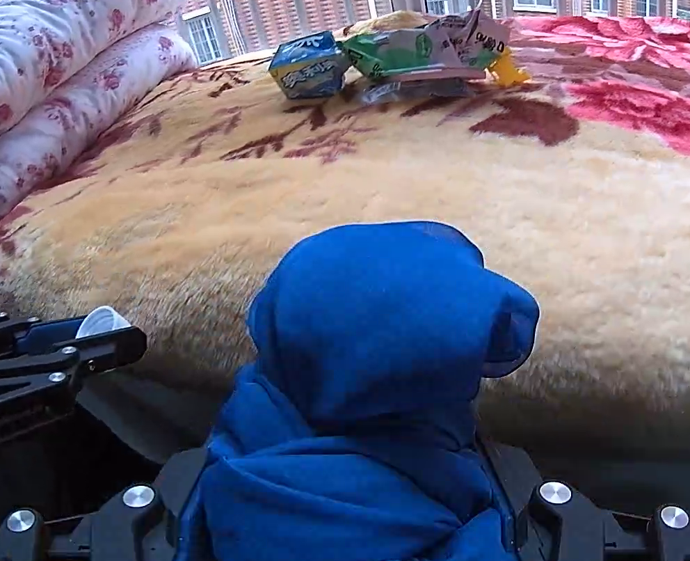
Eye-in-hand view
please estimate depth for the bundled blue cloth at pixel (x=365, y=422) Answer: Roughly 73 mm.
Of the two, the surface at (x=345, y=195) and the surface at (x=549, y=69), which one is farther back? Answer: The surface at (x=549, y=69).
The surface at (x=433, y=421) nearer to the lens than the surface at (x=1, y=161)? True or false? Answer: True.
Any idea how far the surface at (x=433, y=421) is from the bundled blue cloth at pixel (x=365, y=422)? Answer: Roughly 13 mm.
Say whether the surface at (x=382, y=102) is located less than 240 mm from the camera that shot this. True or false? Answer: False.
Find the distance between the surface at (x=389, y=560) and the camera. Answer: Roughly 59 mm.
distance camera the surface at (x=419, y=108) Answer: Roughly 392 mm.
